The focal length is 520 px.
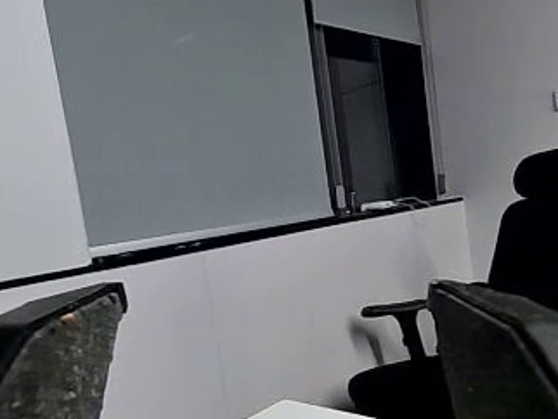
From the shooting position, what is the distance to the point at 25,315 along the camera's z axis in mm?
72

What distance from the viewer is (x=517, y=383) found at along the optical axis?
66 millimetres

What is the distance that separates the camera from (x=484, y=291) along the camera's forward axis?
8.7 cm

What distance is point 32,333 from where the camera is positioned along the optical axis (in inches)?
2.64

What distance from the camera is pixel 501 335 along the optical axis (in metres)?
0.07

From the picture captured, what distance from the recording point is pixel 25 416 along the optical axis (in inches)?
2.46

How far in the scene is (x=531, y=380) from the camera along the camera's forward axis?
6.3 cm
